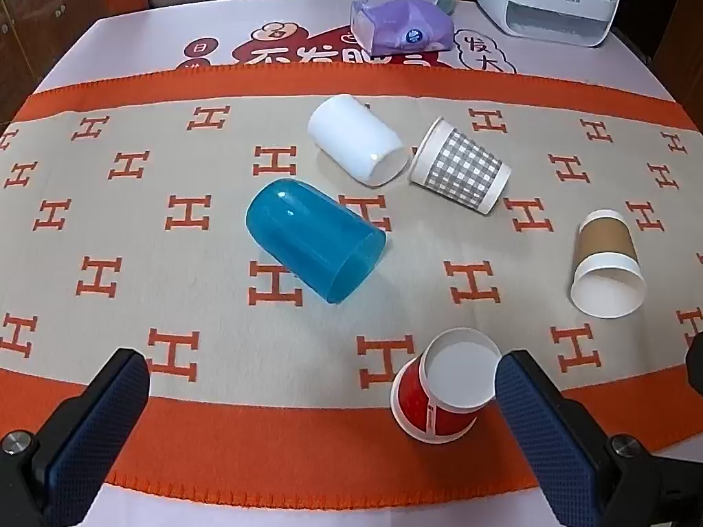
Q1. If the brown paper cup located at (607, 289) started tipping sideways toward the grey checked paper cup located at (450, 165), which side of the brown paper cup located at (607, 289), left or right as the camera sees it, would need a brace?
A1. left

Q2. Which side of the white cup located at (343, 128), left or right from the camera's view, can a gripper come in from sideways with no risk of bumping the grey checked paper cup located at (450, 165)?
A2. left

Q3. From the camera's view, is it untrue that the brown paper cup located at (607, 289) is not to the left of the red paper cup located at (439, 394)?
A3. no

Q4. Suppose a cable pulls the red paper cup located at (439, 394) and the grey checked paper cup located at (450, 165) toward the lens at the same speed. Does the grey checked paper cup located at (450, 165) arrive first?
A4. no

